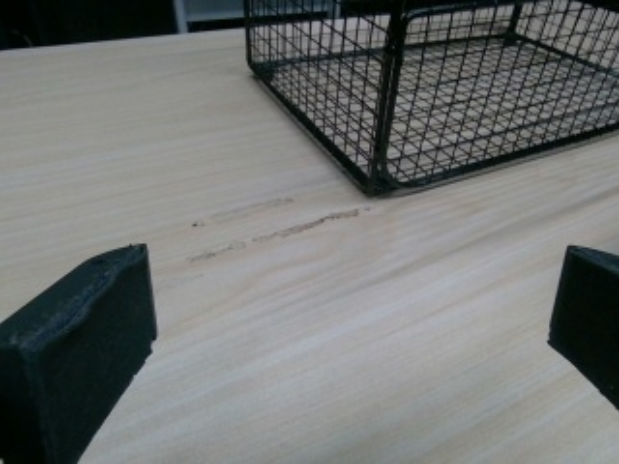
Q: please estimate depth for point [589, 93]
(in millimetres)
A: 373 millimetres
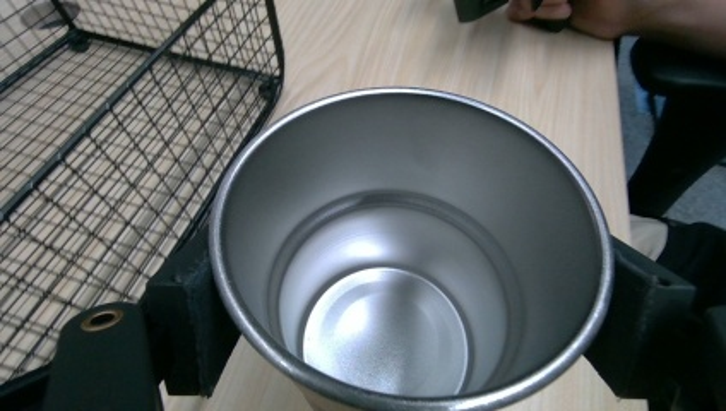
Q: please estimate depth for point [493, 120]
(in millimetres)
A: 83 millimetres
